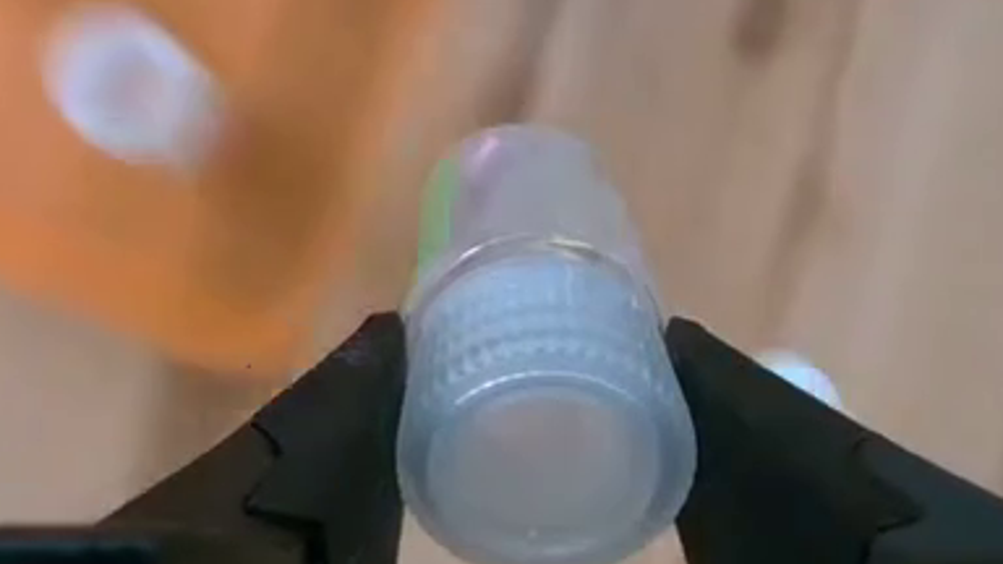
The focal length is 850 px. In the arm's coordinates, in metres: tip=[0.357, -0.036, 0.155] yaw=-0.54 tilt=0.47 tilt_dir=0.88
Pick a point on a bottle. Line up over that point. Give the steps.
Bottle: at (544, 437)
Spot straight below the gripper: (544, 366)
Gap right in the picture ≈ -0.004 m
Gap up in the picture ≈ -0.006 m
Picture right, in the arm's axes = (cos(yaw), sin(yaw)) = (cos(-0.54), sin(-0.54)) = (0.858, -0.514)
Picture up, in the arm's axes = (-sin(yaw), cos(yaw)) = (0.514, 0.858)
Move = gap right * picture right + gap up * picture up = -0.004 * (0.858, -0.514) + (-0.006) * (0.514, 0.858) = (-0.007, -0.003) m
New position = tip + move = (0.357, -0.036) + (-0.007, -0.003) = (0.350, -0.039) m
Distance to move = sqrt((-0.007)^2 + (-0.003)^2) = 0.008 m
Already lined up (within 0.02 m)? 0.008 < 0.02, so yes
